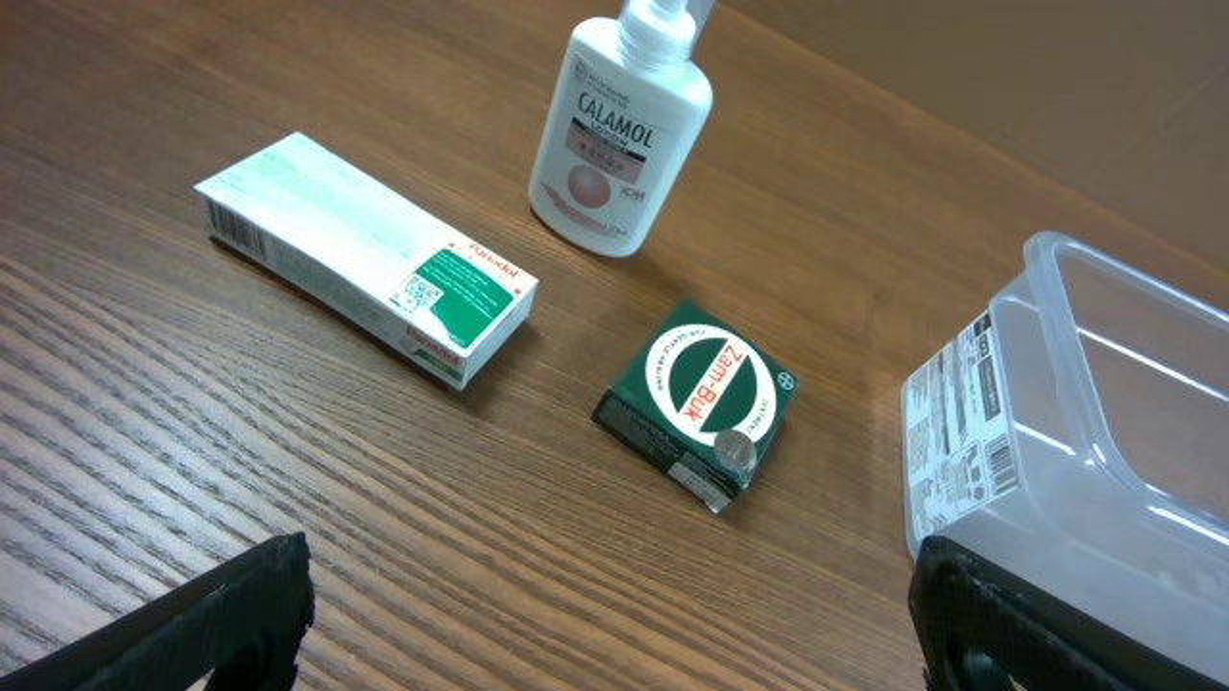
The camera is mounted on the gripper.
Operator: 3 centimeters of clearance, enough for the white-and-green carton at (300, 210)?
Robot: No.
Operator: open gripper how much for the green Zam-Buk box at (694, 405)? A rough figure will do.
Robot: 6 centimeters.
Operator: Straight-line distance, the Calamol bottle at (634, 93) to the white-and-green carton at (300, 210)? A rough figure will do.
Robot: 13 centimeters.
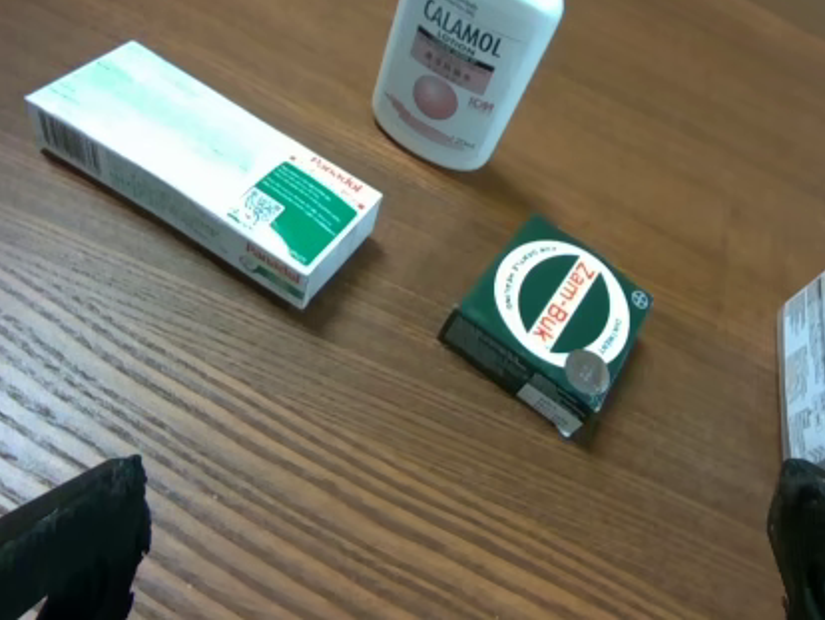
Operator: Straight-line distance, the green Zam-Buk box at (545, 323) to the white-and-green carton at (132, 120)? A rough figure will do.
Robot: 17 centimeters.
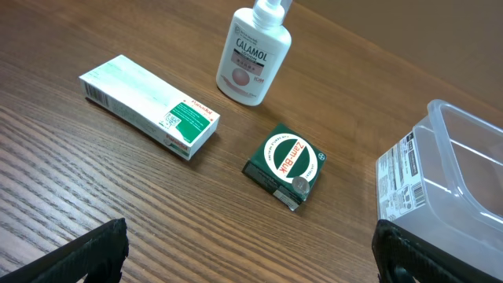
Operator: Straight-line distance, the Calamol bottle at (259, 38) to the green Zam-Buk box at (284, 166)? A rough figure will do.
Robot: 12 centimeters.
